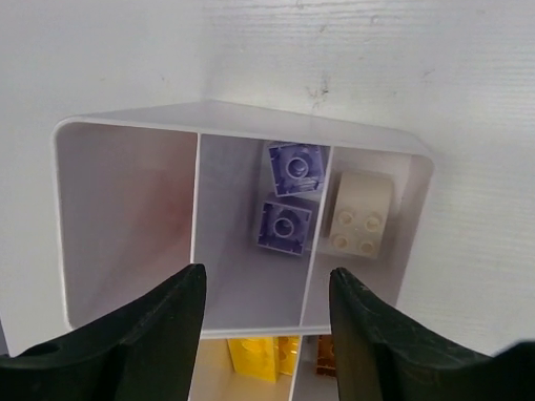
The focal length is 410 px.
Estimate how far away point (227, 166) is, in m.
0.191
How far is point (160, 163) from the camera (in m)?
0.223
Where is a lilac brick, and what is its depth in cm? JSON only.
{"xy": [287, 216], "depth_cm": 25.9}
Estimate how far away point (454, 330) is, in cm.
28.9
